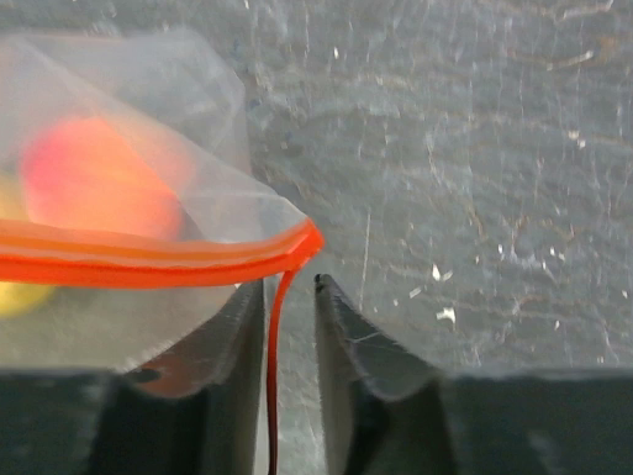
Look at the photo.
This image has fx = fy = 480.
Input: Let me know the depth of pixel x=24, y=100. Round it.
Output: 30 cm
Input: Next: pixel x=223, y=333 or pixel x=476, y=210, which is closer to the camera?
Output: Pixel x=223, y=333
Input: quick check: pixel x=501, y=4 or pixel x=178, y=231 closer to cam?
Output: Pixel x=178, y=231
